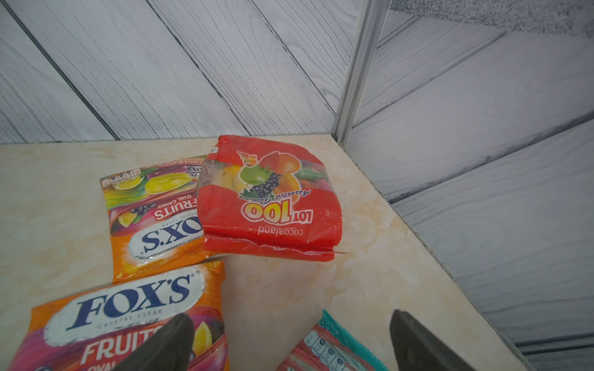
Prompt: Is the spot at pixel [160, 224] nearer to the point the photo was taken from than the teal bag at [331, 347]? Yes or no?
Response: No

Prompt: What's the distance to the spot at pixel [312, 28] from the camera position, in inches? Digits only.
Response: 13.5

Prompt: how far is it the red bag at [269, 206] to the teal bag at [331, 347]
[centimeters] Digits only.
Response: 11.6

